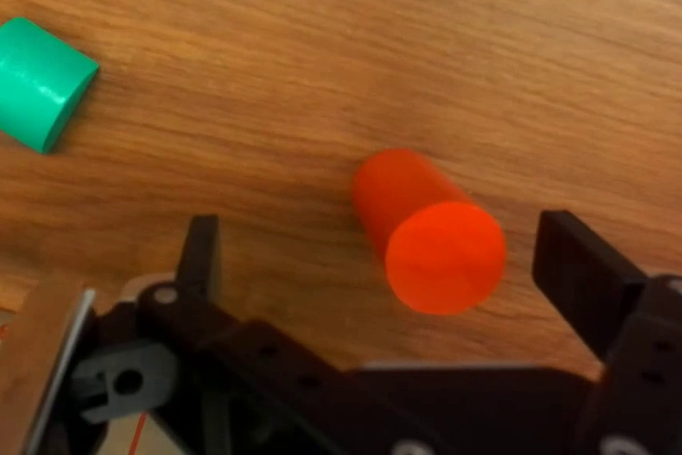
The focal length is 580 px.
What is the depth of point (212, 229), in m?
0.14
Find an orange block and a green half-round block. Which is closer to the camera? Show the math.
Orange block: at (435, 234), depth: about 14.9 cm
Green half-round block: at (29, 75), depth: about 18.0 cm
Compare the depths: 14.9 < 18.0
Answer: orange block
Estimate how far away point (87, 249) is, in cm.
21.6
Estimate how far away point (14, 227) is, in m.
0.21
